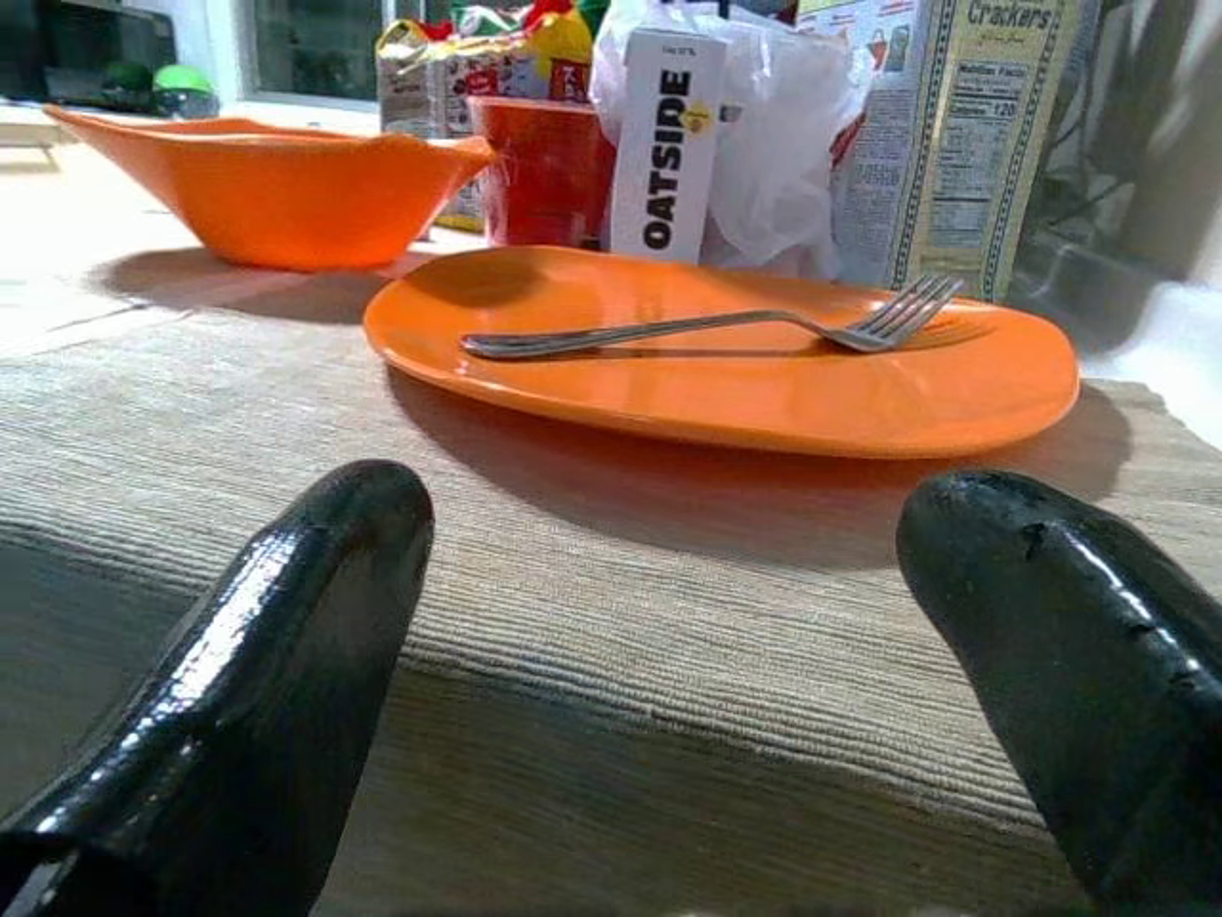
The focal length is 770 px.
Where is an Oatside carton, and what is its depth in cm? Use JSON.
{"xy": [663, 144], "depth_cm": 37.7}
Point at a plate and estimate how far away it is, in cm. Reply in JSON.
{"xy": [764, 375], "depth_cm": 24.4}
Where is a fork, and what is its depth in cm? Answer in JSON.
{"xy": [871, 333], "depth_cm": 28.5}
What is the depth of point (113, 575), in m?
0.126
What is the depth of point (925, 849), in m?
0.095
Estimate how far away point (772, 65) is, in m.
0.361
